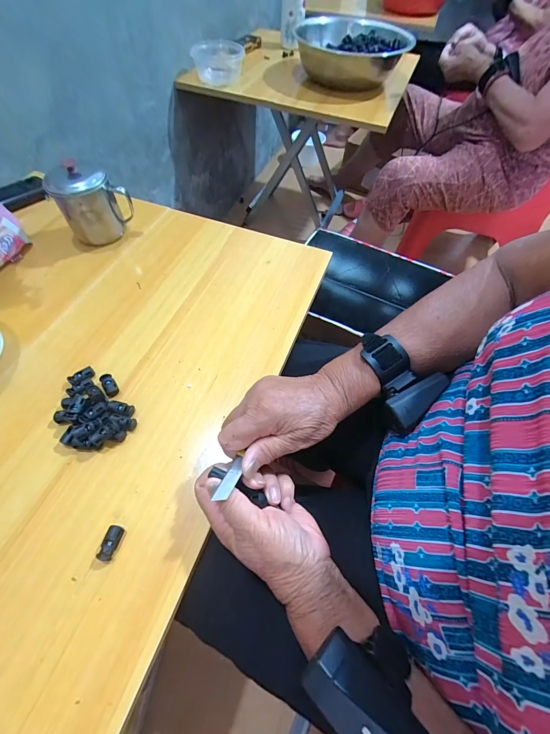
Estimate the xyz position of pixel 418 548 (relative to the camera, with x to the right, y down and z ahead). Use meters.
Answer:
(0.101, 0.128, 0.217)

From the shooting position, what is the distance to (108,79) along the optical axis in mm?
630

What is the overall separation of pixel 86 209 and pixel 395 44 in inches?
42.53

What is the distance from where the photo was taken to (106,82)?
62.9 centimetres

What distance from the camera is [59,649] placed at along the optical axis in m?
0.240

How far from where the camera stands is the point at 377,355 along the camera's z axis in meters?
0.291

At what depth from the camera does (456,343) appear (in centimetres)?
29.2

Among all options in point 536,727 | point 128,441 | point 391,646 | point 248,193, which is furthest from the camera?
point 248,193

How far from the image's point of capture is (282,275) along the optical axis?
46.3cm

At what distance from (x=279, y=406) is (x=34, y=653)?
10.56 inches

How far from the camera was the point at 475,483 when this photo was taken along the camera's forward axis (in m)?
0.199

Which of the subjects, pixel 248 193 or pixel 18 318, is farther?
pixel 248 193

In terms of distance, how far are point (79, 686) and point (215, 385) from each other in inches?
10.44

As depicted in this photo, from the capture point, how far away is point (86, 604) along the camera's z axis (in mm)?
255

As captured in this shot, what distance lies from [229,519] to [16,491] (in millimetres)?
220

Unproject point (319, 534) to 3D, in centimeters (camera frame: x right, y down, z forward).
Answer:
(3.8, 14.5, 26.8)

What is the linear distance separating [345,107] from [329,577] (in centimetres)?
97.1

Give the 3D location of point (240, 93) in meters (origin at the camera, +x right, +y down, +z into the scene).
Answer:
(-0.088, -0.694, 0.783)

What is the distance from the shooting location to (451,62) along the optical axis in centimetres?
80.9

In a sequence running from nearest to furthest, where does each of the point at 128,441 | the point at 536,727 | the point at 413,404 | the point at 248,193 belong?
the point at 536,727 < the point at 413,404 < the point at 128,441 < the point at 248,193

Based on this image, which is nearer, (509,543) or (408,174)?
(509,543)

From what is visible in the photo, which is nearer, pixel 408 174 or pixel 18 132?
pixel 18 132

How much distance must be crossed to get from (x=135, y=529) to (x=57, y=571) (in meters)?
0.068
